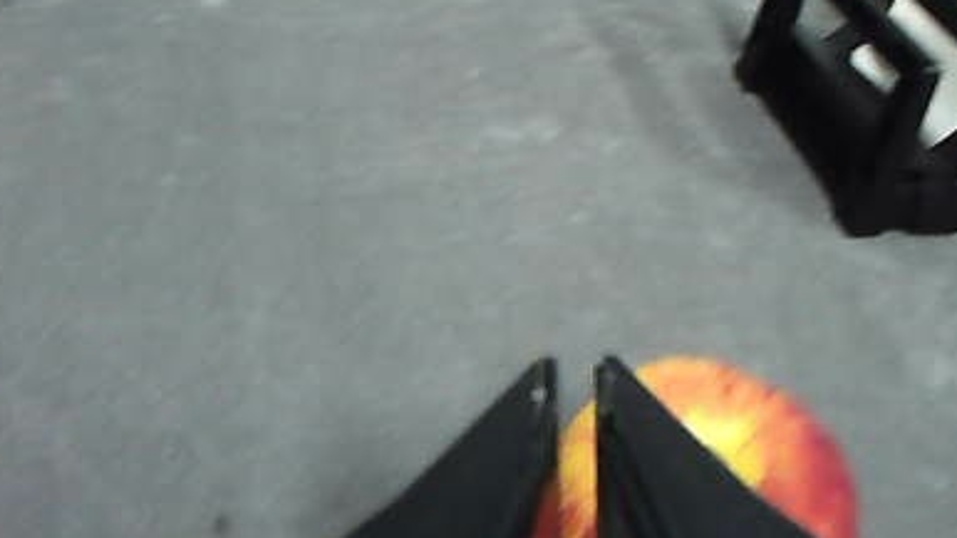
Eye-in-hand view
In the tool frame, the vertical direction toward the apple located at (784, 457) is down.
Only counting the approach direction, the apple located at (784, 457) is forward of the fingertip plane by 10.9 cm.
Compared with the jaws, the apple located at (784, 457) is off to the right.
